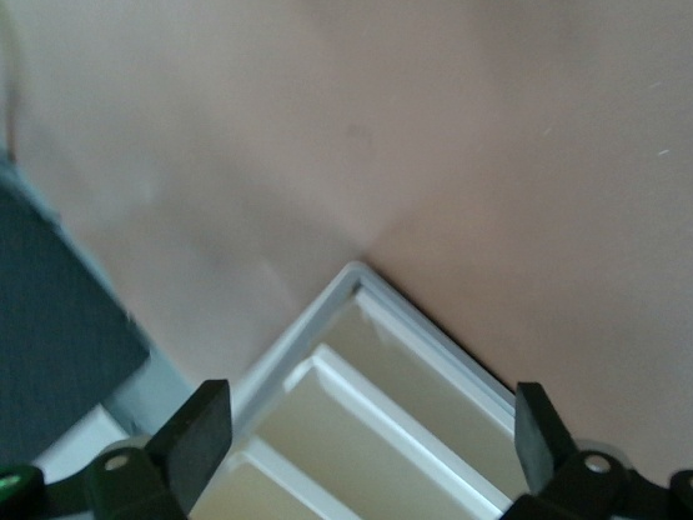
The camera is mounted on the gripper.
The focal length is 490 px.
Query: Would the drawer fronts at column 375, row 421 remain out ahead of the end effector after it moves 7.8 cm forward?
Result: yes
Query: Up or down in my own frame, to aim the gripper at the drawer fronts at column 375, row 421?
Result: down
